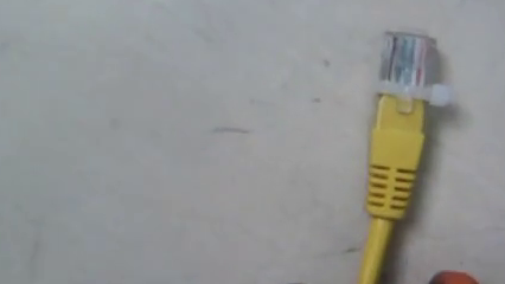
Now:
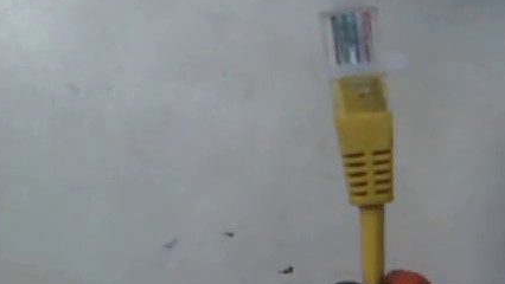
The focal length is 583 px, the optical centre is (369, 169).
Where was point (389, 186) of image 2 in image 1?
moved
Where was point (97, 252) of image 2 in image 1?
out of view
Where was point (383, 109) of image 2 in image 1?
moved
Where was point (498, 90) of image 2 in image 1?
out of view
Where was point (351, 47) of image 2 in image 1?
moved
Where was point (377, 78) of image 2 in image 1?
moved
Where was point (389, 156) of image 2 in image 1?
moved
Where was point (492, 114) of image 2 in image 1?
out of view
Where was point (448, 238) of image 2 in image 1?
out of view
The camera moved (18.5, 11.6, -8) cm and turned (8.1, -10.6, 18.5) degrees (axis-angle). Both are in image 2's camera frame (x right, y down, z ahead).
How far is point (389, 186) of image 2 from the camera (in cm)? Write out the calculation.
Match in image 1: it moved, so can't triangulate
Depth by eye ≈ 11.6 cm
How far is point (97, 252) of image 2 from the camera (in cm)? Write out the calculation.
Match in image 1: out of view, so can't triangulate
Depth by eye ≈ 19.4 cm
